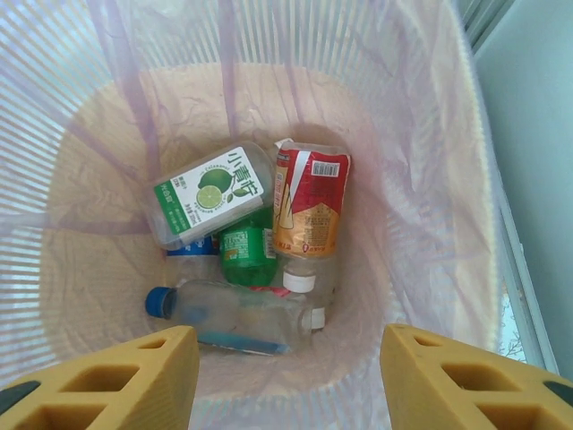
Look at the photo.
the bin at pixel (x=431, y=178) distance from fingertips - 10.2 centimetres
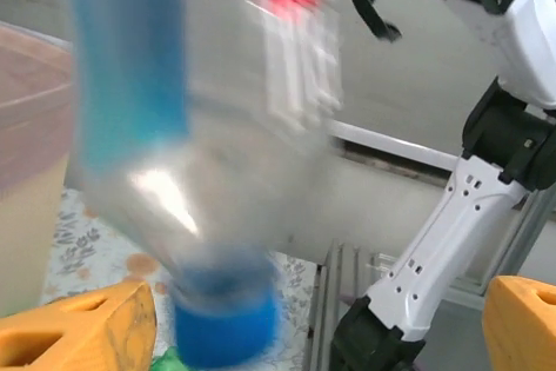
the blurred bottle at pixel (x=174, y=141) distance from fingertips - 4.6 centimetres
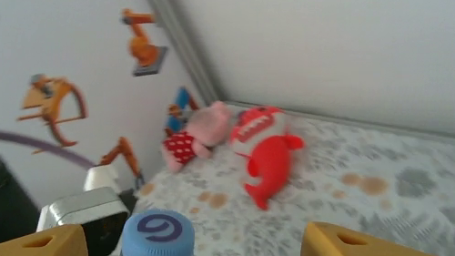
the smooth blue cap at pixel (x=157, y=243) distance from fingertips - 5.9 centimetres
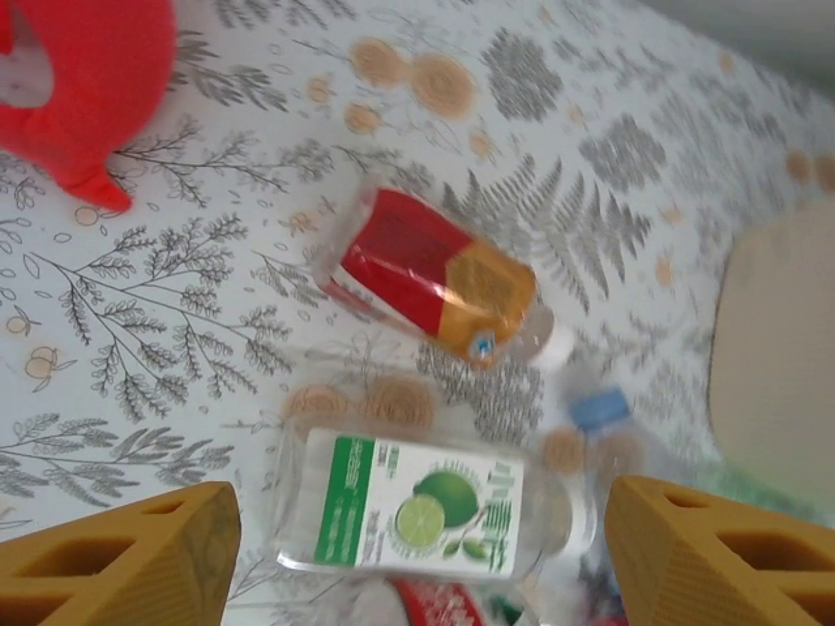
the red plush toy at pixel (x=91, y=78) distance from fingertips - 22.0 centimetres
